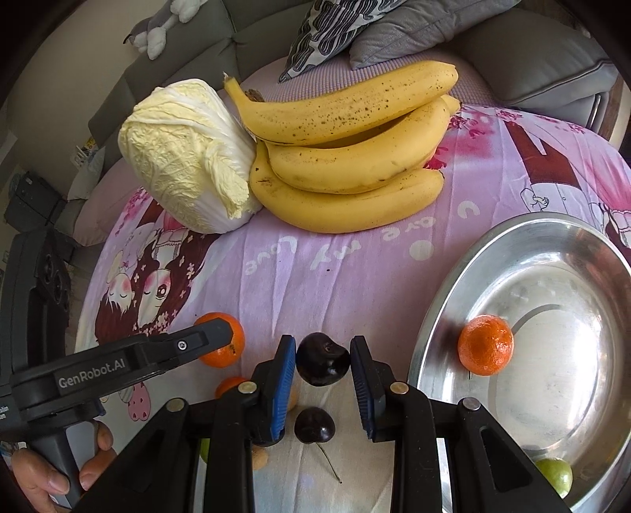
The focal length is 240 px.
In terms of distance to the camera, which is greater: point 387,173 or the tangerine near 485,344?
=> point 387,173
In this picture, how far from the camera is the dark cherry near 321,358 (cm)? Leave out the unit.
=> 11.6
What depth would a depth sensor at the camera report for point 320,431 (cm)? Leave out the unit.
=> 13.6
